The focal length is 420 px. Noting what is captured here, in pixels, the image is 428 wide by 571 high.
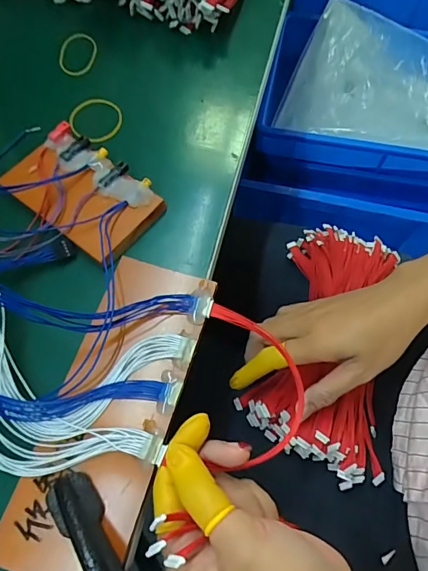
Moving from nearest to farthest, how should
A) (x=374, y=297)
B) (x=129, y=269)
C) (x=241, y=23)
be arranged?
(x=129, y=269) < (x=374, y=297) < (x=241, y=23)

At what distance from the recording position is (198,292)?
0.962 ft

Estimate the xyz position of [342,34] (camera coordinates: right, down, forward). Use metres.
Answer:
(0.220, -0.430, 0.718)

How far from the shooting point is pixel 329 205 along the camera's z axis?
691 millimetres

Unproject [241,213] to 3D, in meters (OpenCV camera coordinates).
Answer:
(0.049, -0.130, 0.756)

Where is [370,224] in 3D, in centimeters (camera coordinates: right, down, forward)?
(26.4, -10.2, 70.6)

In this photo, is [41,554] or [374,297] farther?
[374,297]

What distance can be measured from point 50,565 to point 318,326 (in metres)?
0.246

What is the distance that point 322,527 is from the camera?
34.1 centimetres

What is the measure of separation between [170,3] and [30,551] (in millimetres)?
460

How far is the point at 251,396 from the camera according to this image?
1.320 feet

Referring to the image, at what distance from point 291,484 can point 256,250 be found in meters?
0.241

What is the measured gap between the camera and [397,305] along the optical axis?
335mm

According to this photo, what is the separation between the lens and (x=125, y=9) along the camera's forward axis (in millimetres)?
434

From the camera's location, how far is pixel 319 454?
1.166ft

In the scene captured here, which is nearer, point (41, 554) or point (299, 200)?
point (41, 554)

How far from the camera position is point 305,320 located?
36.7 centimetres

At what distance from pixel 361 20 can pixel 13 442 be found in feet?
2.709

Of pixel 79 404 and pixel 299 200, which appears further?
pixel 299 200

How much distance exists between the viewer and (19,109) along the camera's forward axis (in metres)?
0.559

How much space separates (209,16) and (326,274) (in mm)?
277

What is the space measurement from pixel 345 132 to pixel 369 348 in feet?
1.477

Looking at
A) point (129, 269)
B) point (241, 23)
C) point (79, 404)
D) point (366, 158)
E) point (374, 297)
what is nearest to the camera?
point (79, 404)
